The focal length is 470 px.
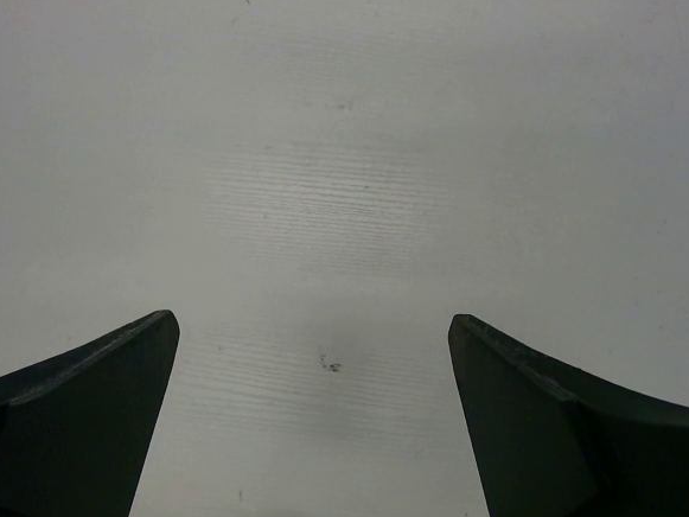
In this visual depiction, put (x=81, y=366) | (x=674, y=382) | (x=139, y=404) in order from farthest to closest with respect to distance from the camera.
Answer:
(x=674, y=382), (x=139, y=404), (x=81, y=366)

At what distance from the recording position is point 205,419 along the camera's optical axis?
13.04 inches

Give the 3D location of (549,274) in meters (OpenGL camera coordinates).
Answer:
(0.145, -0.011, -0.330)

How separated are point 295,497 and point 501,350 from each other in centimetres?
27.9

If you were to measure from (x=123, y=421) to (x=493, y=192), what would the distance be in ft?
0.935

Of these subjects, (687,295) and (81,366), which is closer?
(81,366)

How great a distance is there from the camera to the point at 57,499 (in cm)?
8.3

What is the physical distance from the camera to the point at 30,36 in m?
0.332

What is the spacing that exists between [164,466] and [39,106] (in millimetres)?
280

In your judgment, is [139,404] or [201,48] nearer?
[139,404]

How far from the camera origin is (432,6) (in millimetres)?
331

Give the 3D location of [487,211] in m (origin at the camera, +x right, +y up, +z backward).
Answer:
(0.101, 0.033, -0.330)

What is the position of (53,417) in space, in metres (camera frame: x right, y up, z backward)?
(-0.054, -0.029, -0.082)

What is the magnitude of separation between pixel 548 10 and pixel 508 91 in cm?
6.4

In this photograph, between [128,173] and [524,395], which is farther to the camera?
[128,173]

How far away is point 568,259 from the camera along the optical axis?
0.330 metres

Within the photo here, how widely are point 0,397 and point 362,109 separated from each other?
294mm

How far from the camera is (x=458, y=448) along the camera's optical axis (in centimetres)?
33.0

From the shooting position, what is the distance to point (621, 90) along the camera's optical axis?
0.330 m

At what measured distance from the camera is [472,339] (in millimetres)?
127

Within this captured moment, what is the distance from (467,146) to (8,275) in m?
0.348

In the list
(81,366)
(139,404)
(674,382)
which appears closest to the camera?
(81,366)

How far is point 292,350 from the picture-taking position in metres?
0.331
